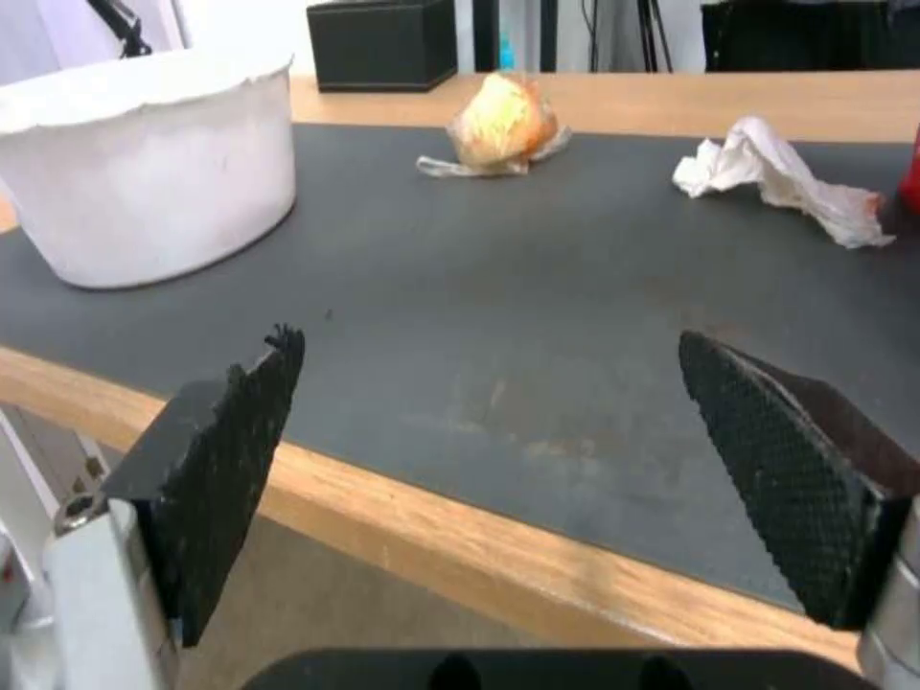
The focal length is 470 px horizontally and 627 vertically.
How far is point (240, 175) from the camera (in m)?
0.333
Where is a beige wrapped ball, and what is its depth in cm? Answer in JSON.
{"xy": [504, 120], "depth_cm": 40.3}
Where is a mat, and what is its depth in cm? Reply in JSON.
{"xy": [478, 270], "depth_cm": 30.9}
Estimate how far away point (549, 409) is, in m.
0.216
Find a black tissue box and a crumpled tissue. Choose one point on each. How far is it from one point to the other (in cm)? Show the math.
Black tissue box: at (383, 44), depth: about 68.7 cm
Crumpled tissue: at (786, 177), depth: about 31.3 cm
Gap in the image plane: about 41.5 cm
Depth gap = 68.7 - 31.3 = 37.4 cm
Total distance = sqrt(gap in the image plane^2 + depth gap^2) = sqrt(41.5^2 + 37.4^2) = 55.9 cm
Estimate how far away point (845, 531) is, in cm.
7.2
